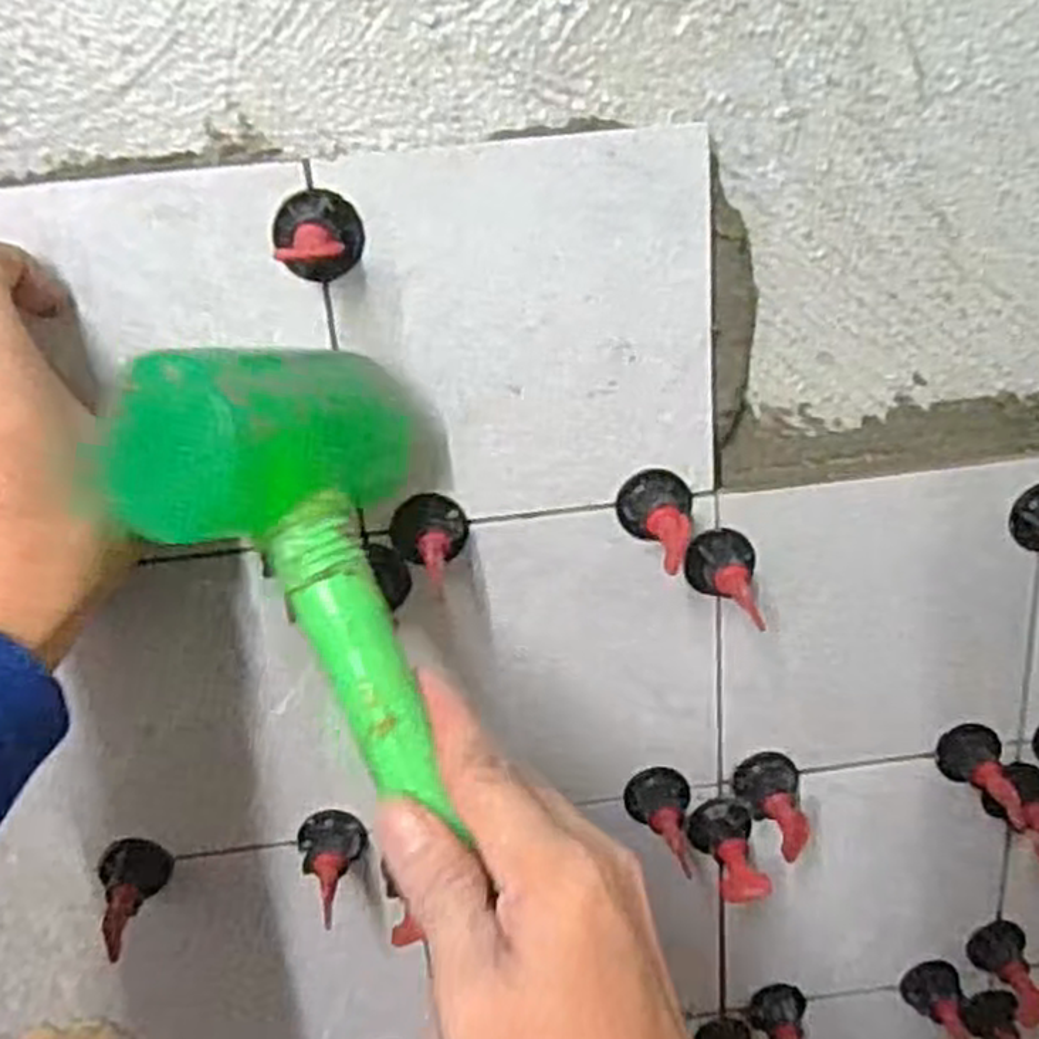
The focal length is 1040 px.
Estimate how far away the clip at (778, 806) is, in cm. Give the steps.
Edge pixels: (743, 760), (807, 844)
True span ≈ 4.9 cm
Span in the image = √((807 - 743)² + (844 - 760)²) = 106 px
Depth = focal length · true span / span in the image = 1040 · 4.9 / 106 = 48.1 cm
